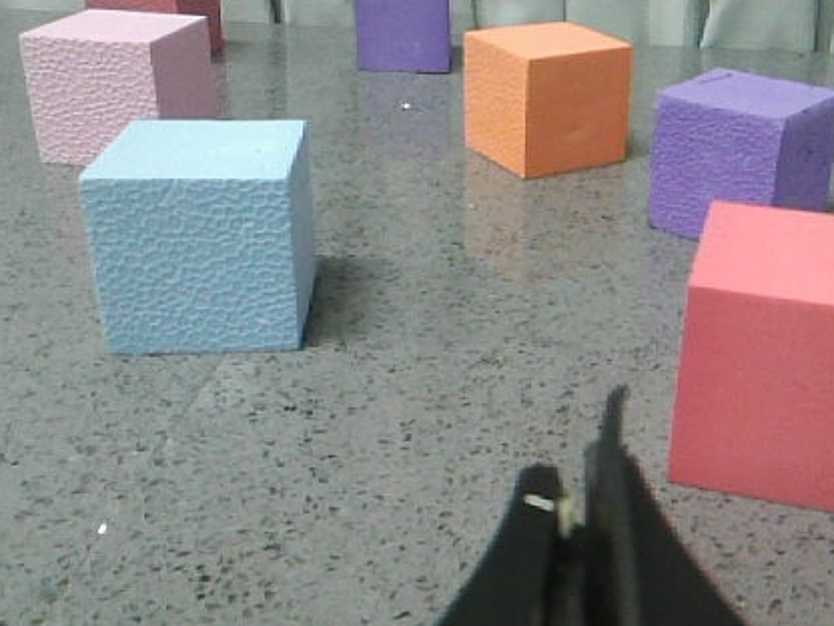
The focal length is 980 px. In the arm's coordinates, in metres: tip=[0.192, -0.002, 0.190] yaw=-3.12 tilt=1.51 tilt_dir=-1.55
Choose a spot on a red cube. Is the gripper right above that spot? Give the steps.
Red cube: pixel (808, 356)
Spot straight below the gripper: below the picture
Offset right in the picture ≈ 0.057 m
Offset up in the picture ≈ 0.117 m
Picture right, in the arm's axes = (cos(yaw), sin(yaw)) = (cos(-3.12), sin(-3.12)) = (-1.000, -0.022)
Picture up, in the arm's axes = (-sin(yaw), cos(yaw)) = (0.022, -1.000)
Move = offset right * picture right + offset up * picture up = 0.057 * (-1.000, -0.022) + 0.117 * (0.022, -1.000) = (-0.054, -0.118) m
Goal = tip + move = (0.192, -0.002) + (-0.054, -0.118) = (0.138, -0.120) m
Distance to move = sqrt((-0.054)^2 + (-0.118)^2) = 0.130 m
Lined up (within 0.02 m)? 0.130 >= 0.02, so no
